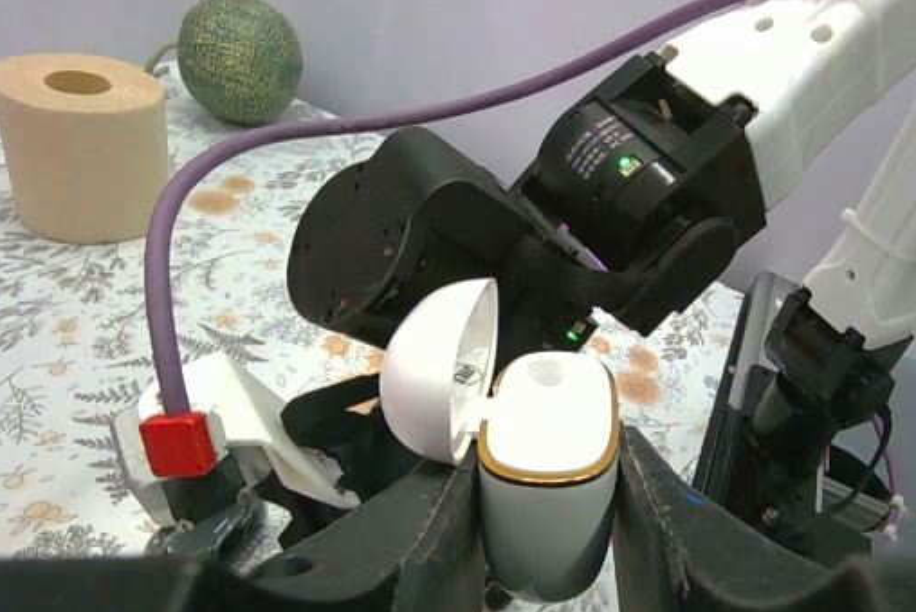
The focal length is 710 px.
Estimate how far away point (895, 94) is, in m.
0.667
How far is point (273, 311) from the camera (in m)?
0.534
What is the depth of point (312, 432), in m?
0.263
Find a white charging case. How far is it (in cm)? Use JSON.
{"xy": [545, 430], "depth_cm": 11.5}
